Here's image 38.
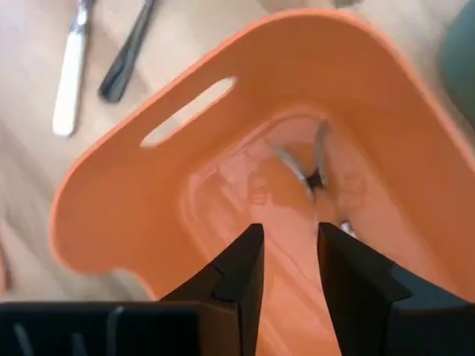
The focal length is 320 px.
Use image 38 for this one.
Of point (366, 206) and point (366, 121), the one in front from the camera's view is point (366, 121).
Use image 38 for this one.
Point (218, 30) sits 25.8 centimetres from the camera.
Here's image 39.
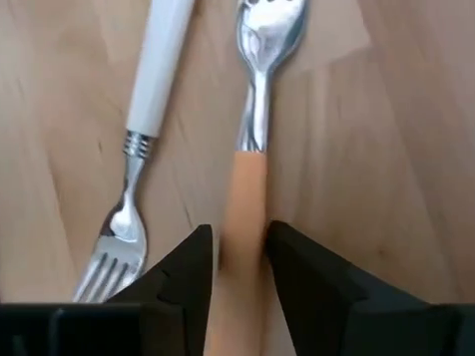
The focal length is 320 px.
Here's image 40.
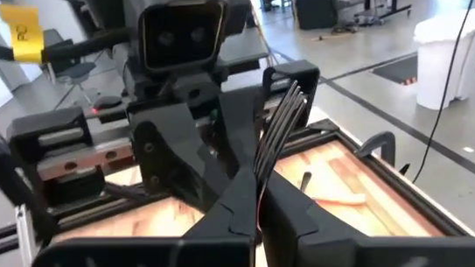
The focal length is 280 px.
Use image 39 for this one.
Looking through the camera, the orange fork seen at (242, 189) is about 8.8 centimetres away.
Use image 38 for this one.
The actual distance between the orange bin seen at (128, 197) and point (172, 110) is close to 7.3 centimetres.
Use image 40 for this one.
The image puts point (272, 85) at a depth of 20.0 centimetres.
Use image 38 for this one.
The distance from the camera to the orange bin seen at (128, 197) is 20.7 centimetres.
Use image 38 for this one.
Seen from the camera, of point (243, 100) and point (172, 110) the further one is point (243, 100).
